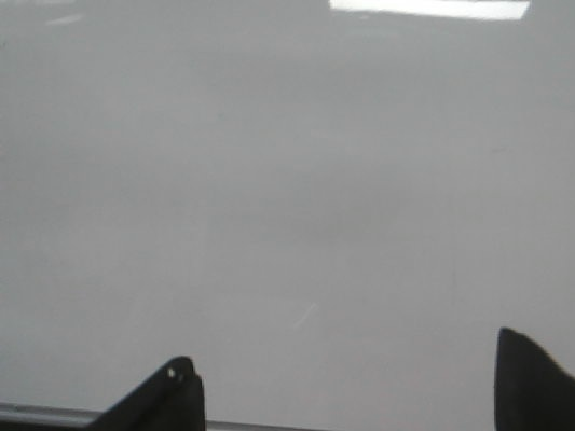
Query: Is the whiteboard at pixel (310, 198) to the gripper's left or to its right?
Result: Left
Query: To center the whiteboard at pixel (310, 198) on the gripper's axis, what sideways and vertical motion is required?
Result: Left by 2.7 centimetres, down by 2.8 centimetres
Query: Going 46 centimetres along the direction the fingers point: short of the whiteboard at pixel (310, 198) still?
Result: No
